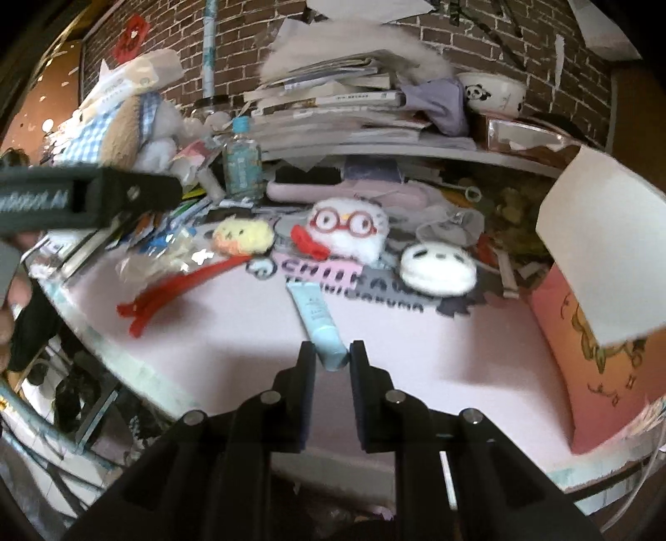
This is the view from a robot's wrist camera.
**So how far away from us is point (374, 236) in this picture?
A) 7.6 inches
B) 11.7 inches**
A) 7.6 inches

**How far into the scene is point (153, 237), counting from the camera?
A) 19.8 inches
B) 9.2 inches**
B) 9.2 inches

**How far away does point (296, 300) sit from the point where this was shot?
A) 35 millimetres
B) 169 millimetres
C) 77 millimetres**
B) 169 millimetres

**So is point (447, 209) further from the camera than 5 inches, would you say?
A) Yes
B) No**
A) Yes

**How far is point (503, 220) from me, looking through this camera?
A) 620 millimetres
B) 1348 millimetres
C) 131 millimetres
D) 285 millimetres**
D) 285 millimetres

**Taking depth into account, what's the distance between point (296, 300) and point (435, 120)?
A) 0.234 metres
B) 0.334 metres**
B) 0.334 metres

